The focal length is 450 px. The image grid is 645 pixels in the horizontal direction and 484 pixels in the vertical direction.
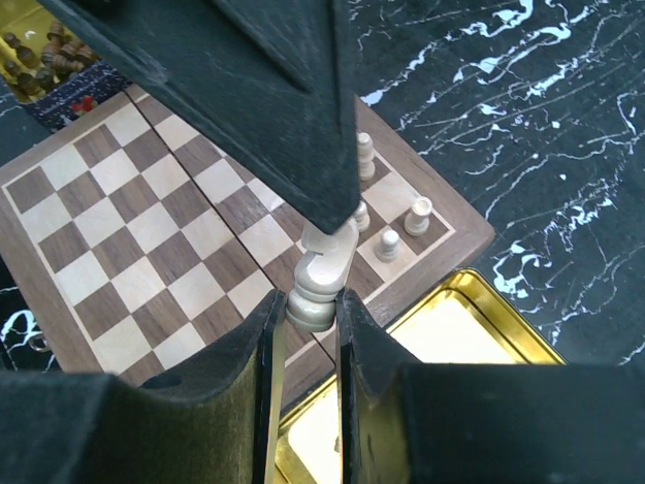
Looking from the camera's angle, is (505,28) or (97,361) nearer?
(97,361)

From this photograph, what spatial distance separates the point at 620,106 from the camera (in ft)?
1.187

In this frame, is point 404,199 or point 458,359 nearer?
point 458,359

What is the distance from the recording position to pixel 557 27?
1.303ft

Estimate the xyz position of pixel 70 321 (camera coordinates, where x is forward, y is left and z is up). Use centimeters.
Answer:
(30.8, 17.2, -5.4)

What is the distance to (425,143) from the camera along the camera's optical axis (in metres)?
0.364

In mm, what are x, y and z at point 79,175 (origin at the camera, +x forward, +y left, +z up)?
(350, 187, 51)

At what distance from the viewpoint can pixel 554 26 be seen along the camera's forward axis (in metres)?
0.398

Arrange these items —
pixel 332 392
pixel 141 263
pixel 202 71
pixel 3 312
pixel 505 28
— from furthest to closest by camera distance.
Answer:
1. pixel 505 28
2. pixel 3 312
3. pixel 141 263
4. pixel 332 392
5. pixel 202 71

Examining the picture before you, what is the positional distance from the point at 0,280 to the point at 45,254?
0.194 feet

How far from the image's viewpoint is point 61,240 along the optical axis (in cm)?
33.1

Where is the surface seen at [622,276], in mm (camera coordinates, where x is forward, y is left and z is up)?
(310, -214, -24)

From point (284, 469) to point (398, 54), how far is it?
346 mm

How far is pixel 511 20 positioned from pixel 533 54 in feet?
0.141

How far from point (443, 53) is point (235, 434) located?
40.6 centimetres

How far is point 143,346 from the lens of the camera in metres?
0.296

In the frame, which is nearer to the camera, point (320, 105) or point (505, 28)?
point (320, 105)

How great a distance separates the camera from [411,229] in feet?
0.997

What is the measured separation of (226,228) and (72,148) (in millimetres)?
151

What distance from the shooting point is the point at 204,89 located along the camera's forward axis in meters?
0.101

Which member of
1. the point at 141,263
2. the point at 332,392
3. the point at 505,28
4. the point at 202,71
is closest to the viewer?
the point at 202,71

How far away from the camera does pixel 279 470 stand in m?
0.278

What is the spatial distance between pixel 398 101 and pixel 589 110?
0.157 meters
